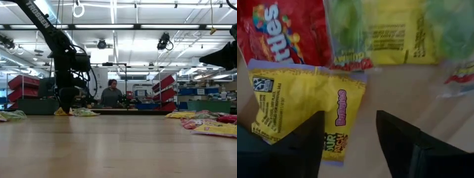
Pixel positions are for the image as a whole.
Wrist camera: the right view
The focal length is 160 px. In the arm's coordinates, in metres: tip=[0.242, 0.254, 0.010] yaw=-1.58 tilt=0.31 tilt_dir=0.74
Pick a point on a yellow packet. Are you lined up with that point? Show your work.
Yellow packet: at (298, 96)
Going straight down, the gripper lands at: (348, 118)
Error right in the image ≈ -0.029 m
Error up in the image ≈ 0.016 m
Image right, in the arm's axes = (cos(yaw), sin(yaw)) = (cos(-1.58), sin(-1.58)) = (-0.009, -1.000)
Image up, in the arm's axes = (-sin(yaw), cos(yaw)) = (1.000, -0.009)
Move = error right × image right + error up × image up = -0.029 × (-0.009, -1.000) + 0.016 × (1.000, -0.009) = (0.016, 0.029) m
New position = tip + move = (0.242, 0.254) + (0.016, 0.029) = (0.258, 0.283) m
Distance to move = √(0.016² + 0.029²) = 0.033 m
Lined up (within 0.02 m)? 0.033 ≥ 0.02, so no
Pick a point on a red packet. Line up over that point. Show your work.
Red packet: at (281, 26)
Going straight down, the gripper lands at: (348, 118)
Error right in the image ≈ -0.044 m
Error up in the image ≈ 0.061 m
Image right, in the arm's axes = (cos(yaw), sin(yaw)) = (cos(-1.58), sin(-1.58)) = (-0.009, -1.000)
Image up, in the arm's axes = (-sin(yaw), cos(yaw)) = (1.000, -0.009)
Move = error right × image right + error up × image up = -0.044 × (-0.009, -1.000) + 0.061 × (1.000, -0.009) = (0.061, 0.043) m
New position = tip + move = (0.242, 0.254) + (0.061, 0.043) = (0.303, 0.297) m
Distance to move = √(0.061² + 0.043²) = 0.075 m
Lined up already (within 0.02 m)? 0.075 ≥ 0.02, so no
